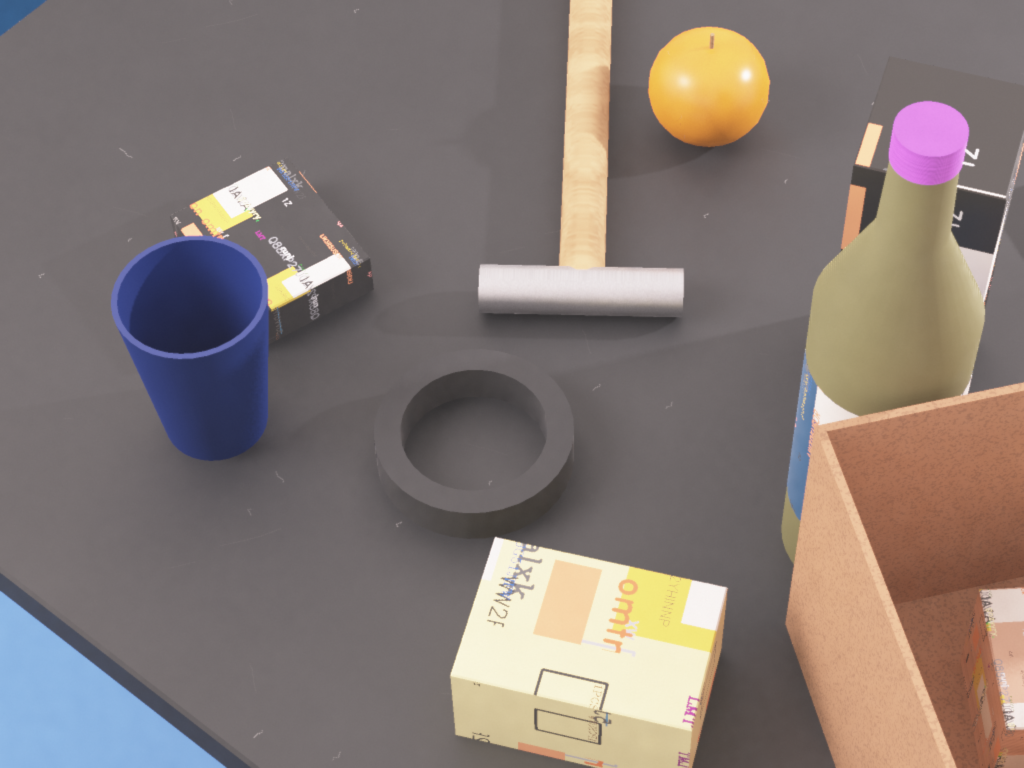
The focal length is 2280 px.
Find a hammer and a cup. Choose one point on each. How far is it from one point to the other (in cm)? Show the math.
Hammer: pixel (584, 206), depth ≈ 125.9 cm
Cup: pixel (195, 317), depth ≈ 118.7 cm
Difference in the image plane ≈ 21.4 cm
Depth difference = 125.9 - 118.7 = 7.2 cm
Straight-line distance = sqrt(difference in the image plane^2 + depth difference^2) = sqrt(21.4^2 + 7.2^2) = 22.6 cm
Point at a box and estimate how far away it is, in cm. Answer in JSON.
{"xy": [285, 243], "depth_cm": 124.3}
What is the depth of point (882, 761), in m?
0.991
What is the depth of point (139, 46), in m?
1.375
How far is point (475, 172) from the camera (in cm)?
130.9
